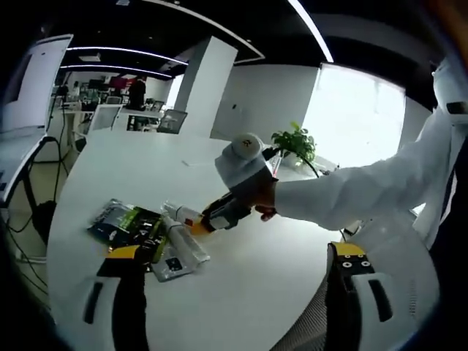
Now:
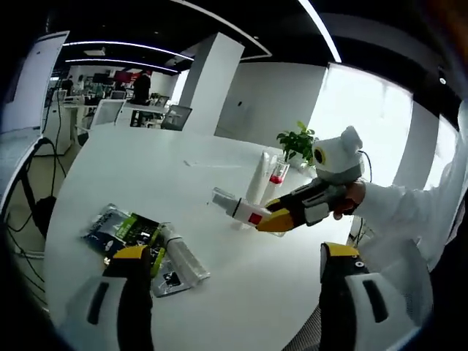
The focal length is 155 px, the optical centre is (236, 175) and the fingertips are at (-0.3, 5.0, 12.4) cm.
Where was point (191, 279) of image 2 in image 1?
[191, 263]
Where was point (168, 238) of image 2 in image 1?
[170, 225]
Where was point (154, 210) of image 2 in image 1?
[155, 204]
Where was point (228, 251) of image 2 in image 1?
[228, 237]
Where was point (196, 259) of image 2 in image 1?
[196, 243]
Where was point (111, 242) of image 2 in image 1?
[115, 232]
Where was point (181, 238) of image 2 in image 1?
[182, 225]
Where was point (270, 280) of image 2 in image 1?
[269, 264]
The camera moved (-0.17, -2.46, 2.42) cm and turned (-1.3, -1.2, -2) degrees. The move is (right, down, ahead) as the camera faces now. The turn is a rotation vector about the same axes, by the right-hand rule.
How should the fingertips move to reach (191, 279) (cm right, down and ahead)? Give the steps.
Same point in image 1: (191, 263)
Lens distortion: too large to triangulate
Depth by eye ≈ 18.1 cm
Right of the camera ≈ -6.6 cm
Down from the camera ≈ 15.2 cm
Offset = (right, down, depth) - fingertips = (-6.6, 15.2, 18.1) - (-0.3, 5.0, 12.4) = (-6.3, 10.2, 5.7) cm
Would closing now pinch that exact spot? no
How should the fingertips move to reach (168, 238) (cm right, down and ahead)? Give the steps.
Same point in image 1: (170, 225)
Lens distortion: too large to triangulate
Depth by eye ≈ 22.0 cm
Right of the camera ≈ -11.1 cm
Down from the camera ≈ 10.2 cm
Offset = (right, down, depth) - fingertips = (-11.1, 10.2, 22.0) - (-0.3, 5.0, 12.4) = (-10.8, 5.2, 9.6) cm
Would closing now pinch that exact spot? no
